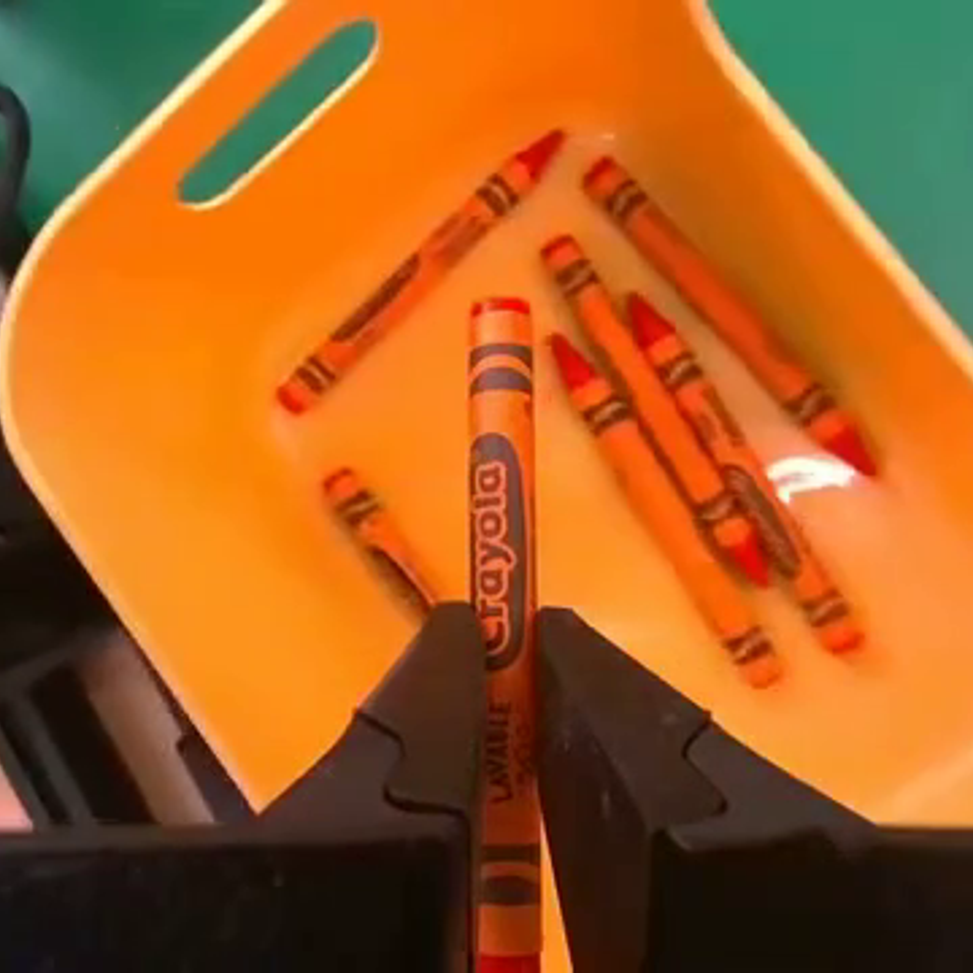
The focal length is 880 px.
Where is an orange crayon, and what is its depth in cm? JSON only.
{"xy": [612, 185], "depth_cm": 20.2}
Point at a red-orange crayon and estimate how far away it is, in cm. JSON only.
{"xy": [671, 355], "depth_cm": 19.8}
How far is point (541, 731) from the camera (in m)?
0.09
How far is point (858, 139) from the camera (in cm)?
19.4
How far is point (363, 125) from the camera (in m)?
0.18
